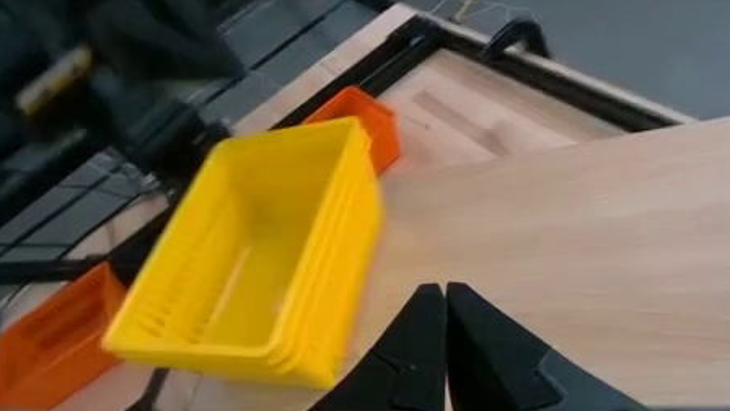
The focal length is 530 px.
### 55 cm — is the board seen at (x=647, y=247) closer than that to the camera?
yes

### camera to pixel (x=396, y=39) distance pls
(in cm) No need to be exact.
80

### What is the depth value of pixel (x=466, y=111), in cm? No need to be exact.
64

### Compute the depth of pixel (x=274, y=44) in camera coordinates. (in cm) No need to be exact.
323

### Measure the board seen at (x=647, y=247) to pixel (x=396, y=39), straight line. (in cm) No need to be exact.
60

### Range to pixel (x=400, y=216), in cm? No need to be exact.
36

